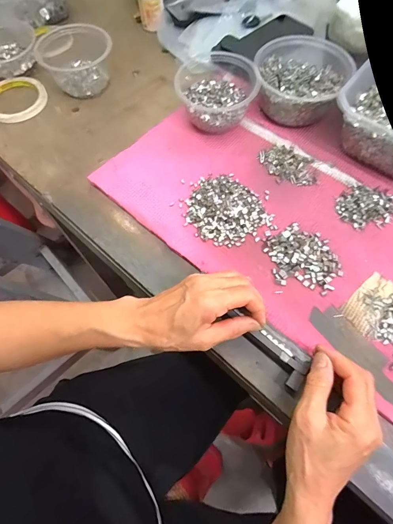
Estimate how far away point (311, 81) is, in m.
0.43
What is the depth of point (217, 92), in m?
0.42
